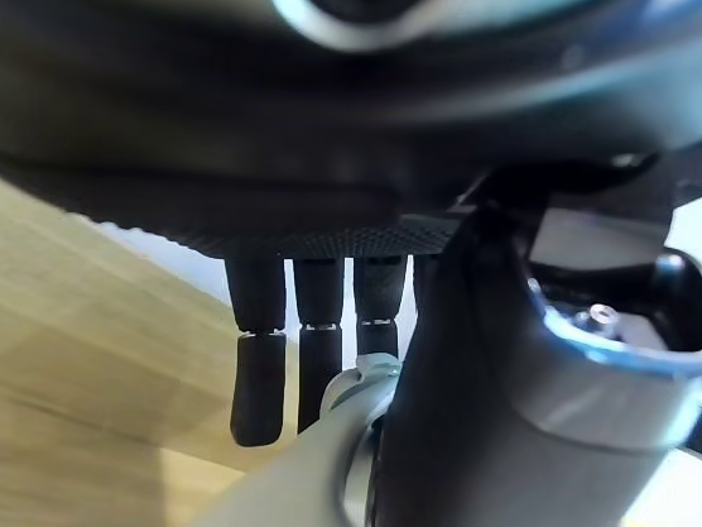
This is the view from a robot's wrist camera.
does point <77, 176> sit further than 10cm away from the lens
no
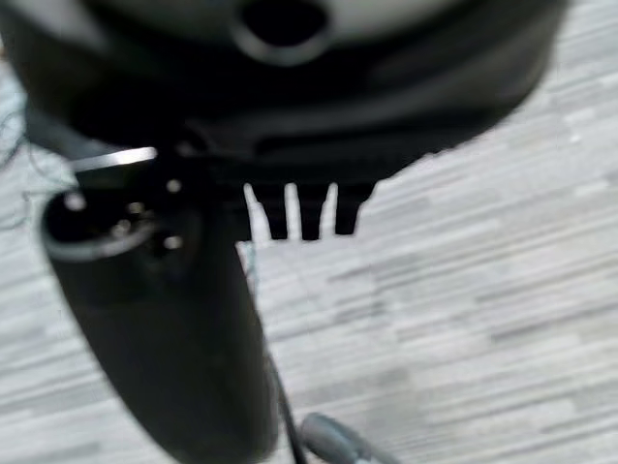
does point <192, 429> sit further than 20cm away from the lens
no
